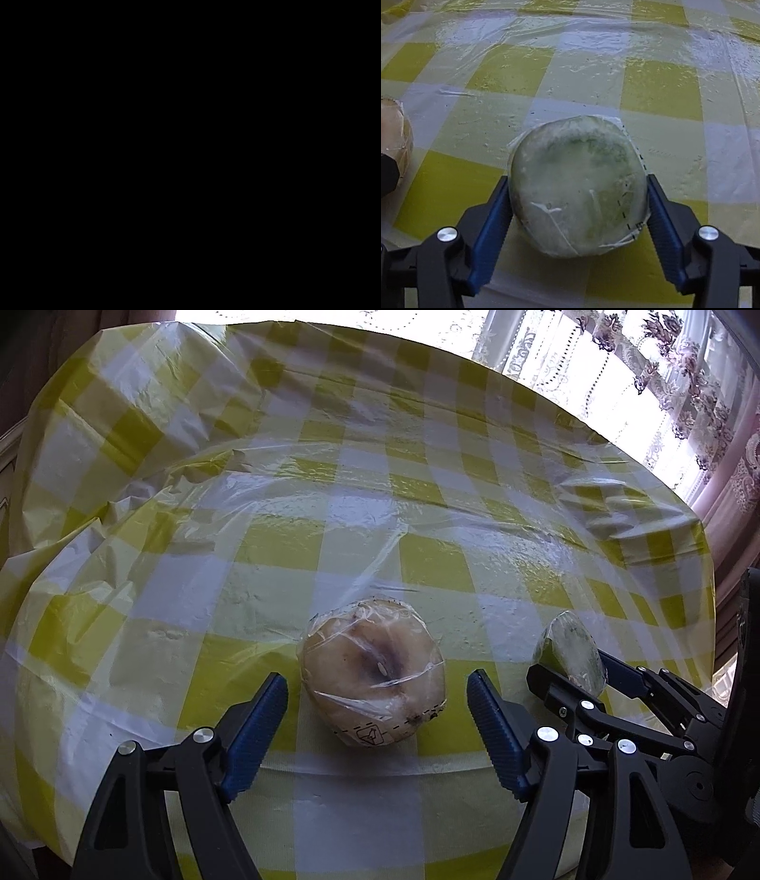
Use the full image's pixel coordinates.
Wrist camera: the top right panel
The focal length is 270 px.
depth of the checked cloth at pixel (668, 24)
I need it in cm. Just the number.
22.2
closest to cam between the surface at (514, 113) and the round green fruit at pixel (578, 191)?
round green fruit at pixel (578, 191)
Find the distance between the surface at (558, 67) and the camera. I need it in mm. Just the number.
195
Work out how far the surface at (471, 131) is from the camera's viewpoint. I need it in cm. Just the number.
16.6
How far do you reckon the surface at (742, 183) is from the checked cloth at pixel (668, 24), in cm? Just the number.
16.6
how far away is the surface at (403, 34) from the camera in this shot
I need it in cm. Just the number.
24.4
